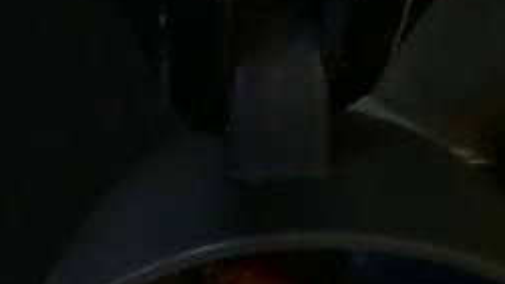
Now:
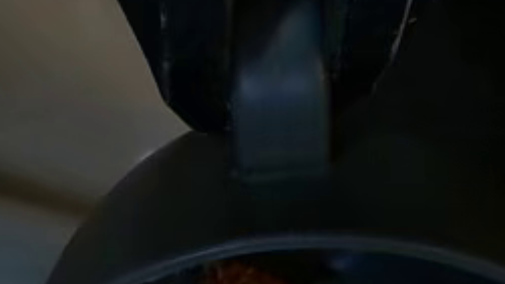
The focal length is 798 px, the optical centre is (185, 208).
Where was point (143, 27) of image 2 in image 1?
on the gripper
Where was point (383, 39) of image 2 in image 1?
on the gripper
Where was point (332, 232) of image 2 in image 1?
on the gripper
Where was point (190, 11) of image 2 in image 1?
on the gripper
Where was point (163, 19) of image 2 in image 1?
on the gripper
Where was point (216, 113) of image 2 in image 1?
on the gripper
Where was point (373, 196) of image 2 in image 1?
on the gripper
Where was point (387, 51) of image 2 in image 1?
on the gripper
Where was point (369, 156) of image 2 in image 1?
on the gripper
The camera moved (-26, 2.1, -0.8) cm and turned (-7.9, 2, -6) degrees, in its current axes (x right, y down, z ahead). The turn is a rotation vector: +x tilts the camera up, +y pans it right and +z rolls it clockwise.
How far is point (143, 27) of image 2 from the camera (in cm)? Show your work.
Match in image 1: it moves with the camera, so can't triangulate
Estimated depth: about 7.8 cm
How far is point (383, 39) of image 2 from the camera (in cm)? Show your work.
Match in image 1: it moves with the camera, so can't triangulate
Estimated depth: about 7.8 cm
